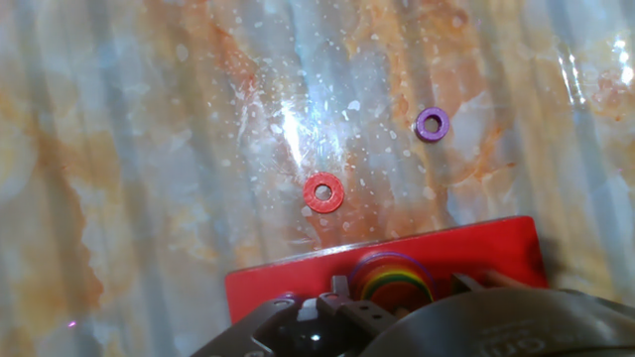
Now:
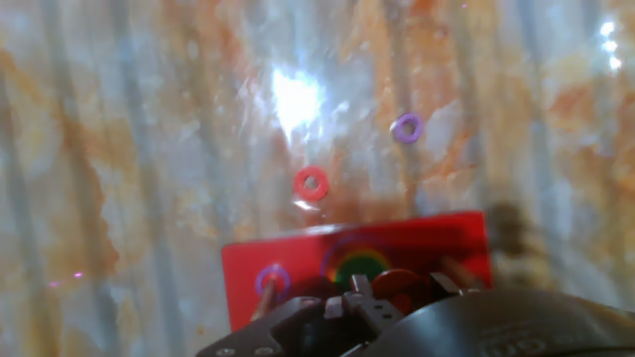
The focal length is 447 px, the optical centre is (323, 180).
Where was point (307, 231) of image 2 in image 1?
[322, 249]
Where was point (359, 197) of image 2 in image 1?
[380, 207]
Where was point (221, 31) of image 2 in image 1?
[215, 28]
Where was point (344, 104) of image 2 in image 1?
[356, 102]
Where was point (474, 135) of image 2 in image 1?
[508, 129]
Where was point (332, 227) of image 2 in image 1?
[352, 243]
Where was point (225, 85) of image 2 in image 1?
[221, 88]
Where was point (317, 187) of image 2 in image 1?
[331, 198]
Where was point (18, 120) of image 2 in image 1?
out of view
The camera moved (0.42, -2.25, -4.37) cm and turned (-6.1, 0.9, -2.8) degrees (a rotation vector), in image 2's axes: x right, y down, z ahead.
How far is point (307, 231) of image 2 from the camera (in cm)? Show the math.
Same point in image 1: (322, 249)
Lens distortion: small
Corrected for the turn = (322, 249) rotated by (6.1, -0.9, 2.8) degrees = (313, 201)
Disparity in y = 201 - 231 = -30 px
Pixels from centre = 201 - 180 = 21 px
Depth = (focal length * move down - pixels from centre * move ahead) / disparity = (447 * (-2.25) - 21 * (-4.37)) / (-30) = (-1005.75 - (-91.77)) / (-30) = -913.98 / (-30) = 30.5 cm
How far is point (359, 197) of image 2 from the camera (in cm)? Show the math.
Same point in image 1: (380, 207)
Lens distortion: small
Corrected for the turn = (380, 207) rotated by (6.1, -0.9, 2.8) degrees = (373, 162)
Disparity in y = 162 - 197 = -35 px
Pixels from centre = 162 - 180 = -18 px
Depth = (focal length * move down - pixels from centre * move ahead) / disparity = (447 * (-2.25) - (-18) * (-4.37)) / (-35) = (-1005.75 - 78.66) / (-35) = -1084.41 / (-35) = 31.0 cm
